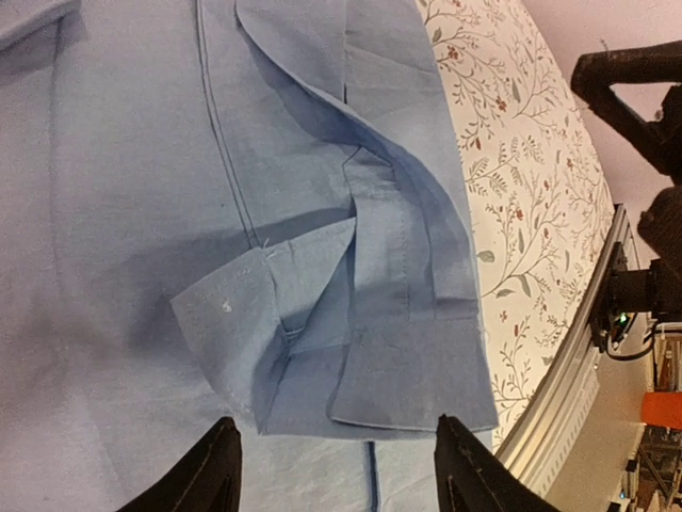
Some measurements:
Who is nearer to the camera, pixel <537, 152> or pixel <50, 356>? pixel <50, 356>
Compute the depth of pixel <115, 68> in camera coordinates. around 15 cm
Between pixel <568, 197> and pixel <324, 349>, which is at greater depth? pixel <568, 197>
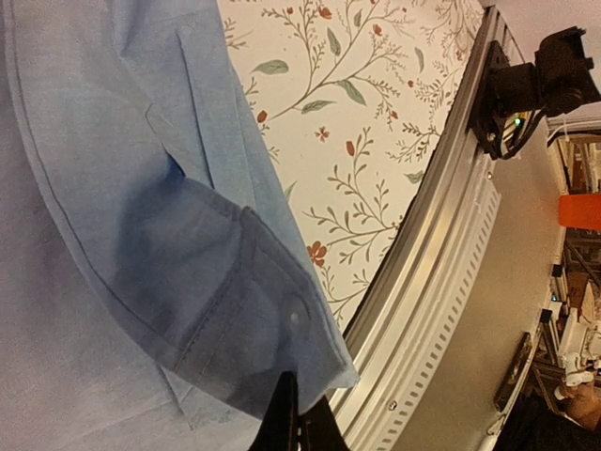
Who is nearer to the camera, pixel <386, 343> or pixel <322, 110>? pixel <322, 110>
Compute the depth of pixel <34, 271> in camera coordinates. around 12 cm
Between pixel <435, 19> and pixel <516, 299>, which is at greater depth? pixel <516, 299>
